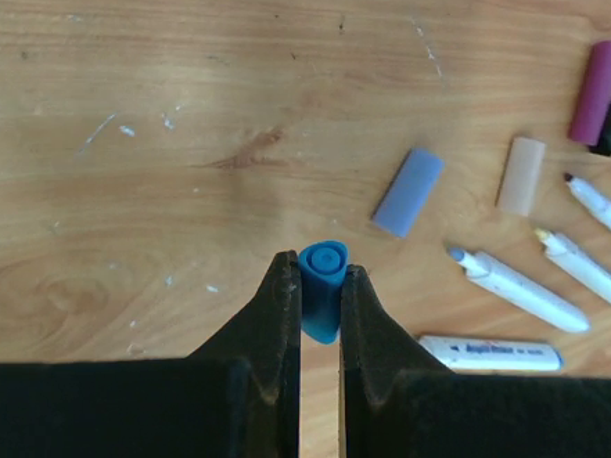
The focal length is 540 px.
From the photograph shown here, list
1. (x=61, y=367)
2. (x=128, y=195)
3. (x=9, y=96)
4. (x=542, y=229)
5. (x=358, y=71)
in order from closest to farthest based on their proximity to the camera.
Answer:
(x=61, y=367), (x=9, y=96), (x=128, y=195), (x=358, y=71), (x=542, y=229)

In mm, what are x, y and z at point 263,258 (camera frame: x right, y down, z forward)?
(-13, 9, 174)

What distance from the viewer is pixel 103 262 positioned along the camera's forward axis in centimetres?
15.0

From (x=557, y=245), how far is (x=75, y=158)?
0.20 meters

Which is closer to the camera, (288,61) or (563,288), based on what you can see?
(288,61)

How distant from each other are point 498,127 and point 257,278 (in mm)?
110

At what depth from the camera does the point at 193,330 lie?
170mm

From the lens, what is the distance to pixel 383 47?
17.0cm

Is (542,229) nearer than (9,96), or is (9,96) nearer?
(9,96)

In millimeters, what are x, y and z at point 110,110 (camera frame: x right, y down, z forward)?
(-50, -30, 138)

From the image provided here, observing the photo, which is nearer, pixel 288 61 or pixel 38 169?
pixel 38 169

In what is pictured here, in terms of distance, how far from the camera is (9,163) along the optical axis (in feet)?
0.43

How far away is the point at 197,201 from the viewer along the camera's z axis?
0.16 meters

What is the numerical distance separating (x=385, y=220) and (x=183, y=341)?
76mm

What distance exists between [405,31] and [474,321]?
13.0 centimetres

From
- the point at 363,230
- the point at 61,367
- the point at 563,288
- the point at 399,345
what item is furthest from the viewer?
the point at 563,288

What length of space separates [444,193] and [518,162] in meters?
0.03

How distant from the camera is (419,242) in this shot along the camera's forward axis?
20.5 centimetres

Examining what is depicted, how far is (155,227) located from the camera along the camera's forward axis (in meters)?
0.15

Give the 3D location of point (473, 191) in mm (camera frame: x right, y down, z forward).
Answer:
(66, -15, 210)

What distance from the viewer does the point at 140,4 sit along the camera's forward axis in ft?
0.44

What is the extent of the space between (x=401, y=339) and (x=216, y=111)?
0.09m

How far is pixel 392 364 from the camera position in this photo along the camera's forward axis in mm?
81
